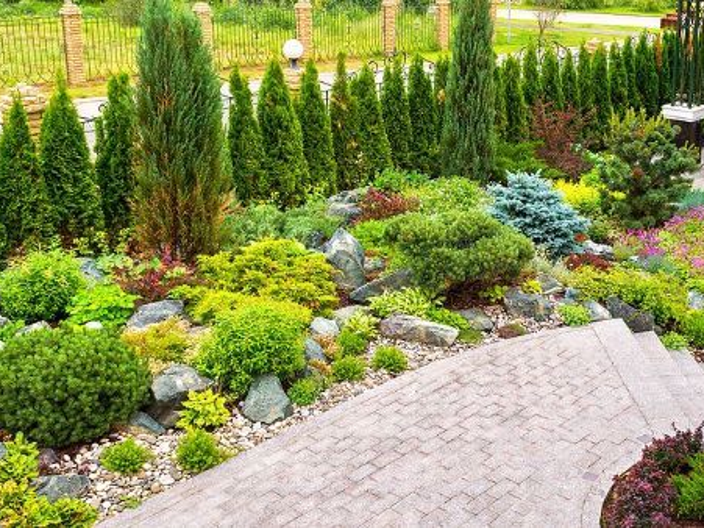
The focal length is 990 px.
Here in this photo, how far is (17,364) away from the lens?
6300 millimetres

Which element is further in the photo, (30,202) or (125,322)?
(30,202)

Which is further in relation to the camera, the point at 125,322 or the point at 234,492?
the point at 125,322

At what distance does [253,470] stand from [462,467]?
1320mm

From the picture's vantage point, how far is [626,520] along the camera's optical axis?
529 centimetres

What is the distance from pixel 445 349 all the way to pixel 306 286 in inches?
50.1

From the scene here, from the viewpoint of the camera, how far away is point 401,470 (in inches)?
244

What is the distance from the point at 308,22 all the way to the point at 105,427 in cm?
2286

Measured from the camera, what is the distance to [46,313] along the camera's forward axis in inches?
317

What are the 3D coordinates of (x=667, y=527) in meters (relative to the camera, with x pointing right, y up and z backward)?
(1.66, -1.38, -5.20)

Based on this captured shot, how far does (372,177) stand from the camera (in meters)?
12.6

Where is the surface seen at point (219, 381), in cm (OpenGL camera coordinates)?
(-94, -83, -695)

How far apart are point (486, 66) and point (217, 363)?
6.65 meters

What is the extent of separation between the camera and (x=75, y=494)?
5861mm

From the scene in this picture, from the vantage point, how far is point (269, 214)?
10114 millimetres

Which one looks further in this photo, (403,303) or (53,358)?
(403,303)

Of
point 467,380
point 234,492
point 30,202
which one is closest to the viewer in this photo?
point 234,492

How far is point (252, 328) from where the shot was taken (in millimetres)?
7030

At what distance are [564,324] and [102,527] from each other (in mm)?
4449

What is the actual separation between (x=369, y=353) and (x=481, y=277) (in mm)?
1311

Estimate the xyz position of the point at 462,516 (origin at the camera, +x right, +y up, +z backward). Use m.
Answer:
(0.64, -1.46, -5.70)

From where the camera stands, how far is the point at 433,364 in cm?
768

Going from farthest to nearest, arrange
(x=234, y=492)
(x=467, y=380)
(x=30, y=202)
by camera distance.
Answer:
(x=30, y=202), (x=467, y=380), (x=234, y=492)
